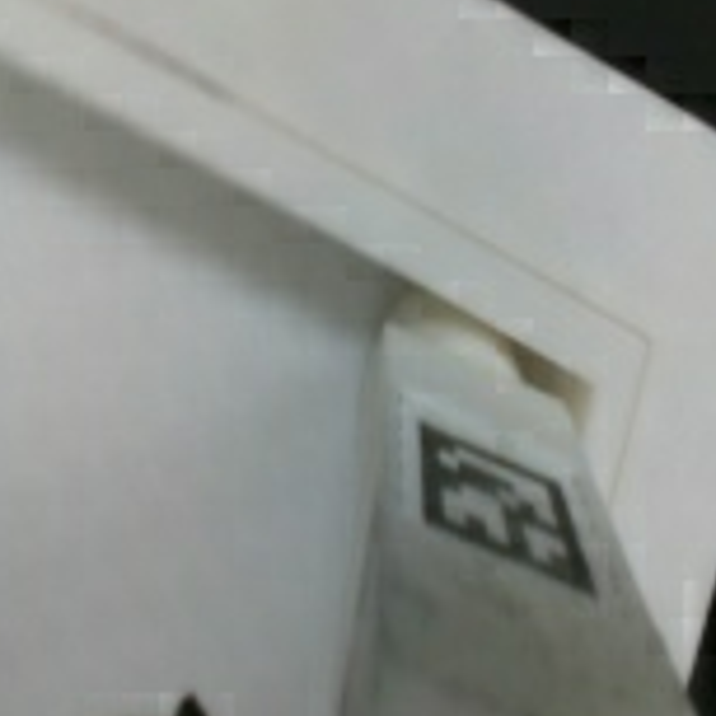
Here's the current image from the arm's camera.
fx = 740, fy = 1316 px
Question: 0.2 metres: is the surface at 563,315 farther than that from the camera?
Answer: nope

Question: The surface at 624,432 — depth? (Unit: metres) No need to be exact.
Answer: ~0.12 metres

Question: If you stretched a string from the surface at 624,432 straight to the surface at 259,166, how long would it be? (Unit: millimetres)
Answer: ~65 millimetres

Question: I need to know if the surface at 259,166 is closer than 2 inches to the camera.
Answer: nope

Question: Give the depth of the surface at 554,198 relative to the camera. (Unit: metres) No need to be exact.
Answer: ~0.12 metres

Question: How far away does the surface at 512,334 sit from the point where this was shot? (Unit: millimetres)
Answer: ~119 millimetres

